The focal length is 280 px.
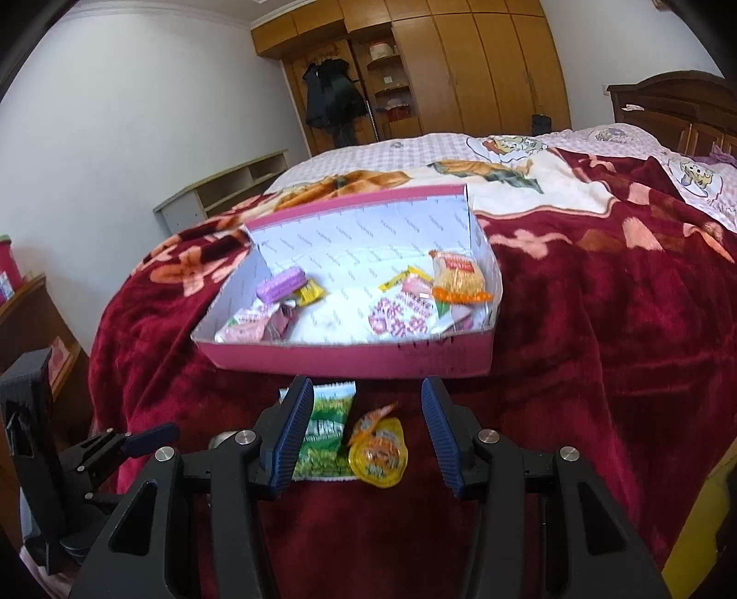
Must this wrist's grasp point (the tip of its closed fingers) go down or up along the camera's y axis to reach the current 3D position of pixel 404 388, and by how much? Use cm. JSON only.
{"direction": "down", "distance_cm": 2.4}

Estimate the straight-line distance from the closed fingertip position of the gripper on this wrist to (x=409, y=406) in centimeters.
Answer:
8.4

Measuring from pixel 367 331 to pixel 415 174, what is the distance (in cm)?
56.7

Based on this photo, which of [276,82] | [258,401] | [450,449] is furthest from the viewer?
[276,82]

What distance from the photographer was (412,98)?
94.65 inches

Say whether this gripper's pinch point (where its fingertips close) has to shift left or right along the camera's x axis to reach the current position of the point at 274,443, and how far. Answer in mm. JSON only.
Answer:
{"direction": "left", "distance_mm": 29}

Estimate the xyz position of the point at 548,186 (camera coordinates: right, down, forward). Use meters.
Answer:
(0.380, -0.260, 0.473)

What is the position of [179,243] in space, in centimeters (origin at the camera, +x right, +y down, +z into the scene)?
(-41.5, -14.6, 50.9)

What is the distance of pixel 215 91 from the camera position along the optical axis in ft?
5.248

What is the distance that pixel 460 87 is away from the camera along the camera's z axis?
199.3 cm

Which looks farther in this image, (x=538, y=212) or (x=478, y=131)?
(x=478, y=131)

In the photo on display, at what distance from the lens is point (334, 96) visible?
2.478 m

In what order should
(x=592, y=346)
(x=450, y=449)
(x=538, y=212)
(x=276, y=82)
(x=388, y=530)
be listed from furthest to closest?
(x=276, y=82) > (x=538, y=212) > (x=592, y=346) > (x=388, y=530) > (x=450, y=449)

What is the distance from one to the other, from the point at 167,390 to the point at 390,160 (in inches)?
34.88

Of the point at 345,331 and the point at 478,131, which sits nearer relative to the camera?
the point at 345,331

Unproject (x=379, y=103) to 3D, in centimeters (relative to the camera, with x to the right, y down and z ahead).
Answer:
(12.1, -234.3, 260.9)

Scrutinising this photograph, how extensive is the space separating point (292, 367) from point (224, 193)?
67.63 inches

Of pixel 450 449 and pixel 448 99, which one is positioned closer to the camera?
pixel 450 449

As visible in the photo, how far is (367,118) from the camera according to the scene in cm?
276.2

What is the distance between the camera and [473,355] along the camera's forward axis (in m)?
0.183

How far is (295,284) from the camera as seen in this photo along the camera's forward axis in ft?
0.981

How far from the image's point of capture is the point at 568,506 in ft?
0.144

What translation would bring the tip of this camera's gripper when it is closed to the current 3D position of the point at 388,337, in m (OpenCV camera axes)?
(0.014, -0.015, 0.087)

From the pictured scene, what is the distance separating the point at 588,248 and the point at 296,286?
34.1 cm

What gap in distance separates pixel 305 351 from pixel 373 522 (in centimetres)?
12.9

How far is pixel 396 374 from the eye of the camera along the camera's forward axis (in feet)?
0.684
